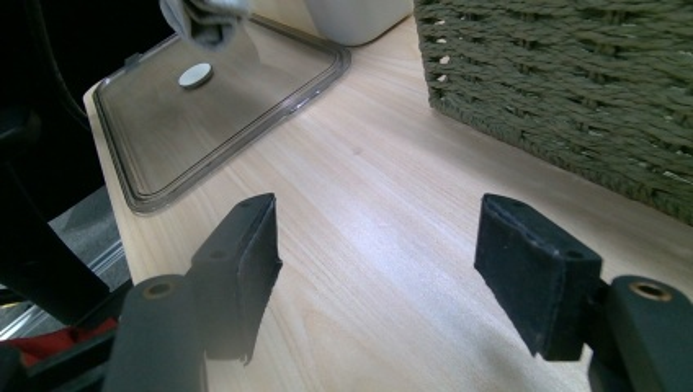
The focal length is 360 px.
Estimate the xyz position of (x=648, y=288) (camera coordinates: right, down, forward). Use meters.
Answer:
(0.054, 0.017, 0.063)

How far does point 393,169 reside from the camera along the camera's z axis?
0.196m

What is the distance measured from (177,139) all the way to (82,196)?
1.290m

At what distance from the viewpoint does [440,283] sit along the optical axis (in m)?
0.147

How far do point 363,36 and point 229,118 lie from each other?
0.126 metres

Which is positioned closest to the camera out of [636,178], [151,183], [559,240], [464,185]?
[559,240]

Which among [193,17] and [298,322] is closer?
[298,322]

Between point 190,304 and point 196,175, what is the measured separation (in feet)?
0.672

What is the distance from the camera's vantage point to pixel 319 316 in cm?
15.6

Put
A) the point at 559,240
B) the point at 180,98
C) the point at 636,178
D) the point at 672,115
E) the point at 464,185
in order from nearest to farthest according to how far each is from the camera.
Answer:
the point at 559,240 < the point at 672,115 < the point at 636,178 < the point at 464,185 < the point at 180,98

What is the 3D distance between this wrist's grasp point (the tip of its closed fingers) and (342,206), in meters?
0.079

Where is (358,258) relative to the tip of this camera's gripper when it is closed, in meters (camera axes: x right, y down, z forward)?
(-0.003, 0.024, 0.055)

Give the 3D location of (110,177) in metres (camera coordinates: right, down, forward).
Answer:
(-0.191, -0.014, 0.286)

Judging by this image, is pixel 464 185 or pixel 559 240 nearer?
pixel 559 240

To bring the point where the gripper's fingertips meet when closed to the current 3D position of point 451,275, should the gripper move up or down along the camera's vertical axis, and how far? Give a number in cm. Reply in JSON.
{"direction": "down", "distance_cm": 2.7}

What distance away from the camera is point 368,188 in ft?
0.632

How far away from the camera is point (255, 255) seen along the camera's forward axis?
0.260 ft

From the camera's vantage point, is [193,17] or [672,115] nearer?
[672,115]

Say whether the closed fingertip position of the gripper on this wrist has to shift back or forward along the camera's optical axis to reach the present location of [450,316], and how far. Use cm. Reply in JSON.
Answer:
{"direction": "forward", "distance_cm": 2.5}

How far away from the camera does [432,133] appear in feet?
0.667

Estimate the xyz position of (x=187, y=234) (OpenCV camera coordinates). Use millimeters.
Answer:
(-97, 24, 217)

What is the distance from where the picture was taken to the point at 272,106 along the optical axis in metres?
0.274

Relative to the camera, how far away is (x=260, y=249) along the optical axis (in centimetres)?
8.3

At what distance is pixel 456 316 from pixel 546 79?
10.0 centimetres

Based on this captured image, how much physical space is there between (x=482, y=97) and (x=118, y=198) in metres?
0.259

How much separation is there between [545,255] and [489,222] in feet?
0.071

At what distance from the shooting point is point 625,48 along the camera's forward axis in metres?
0.111
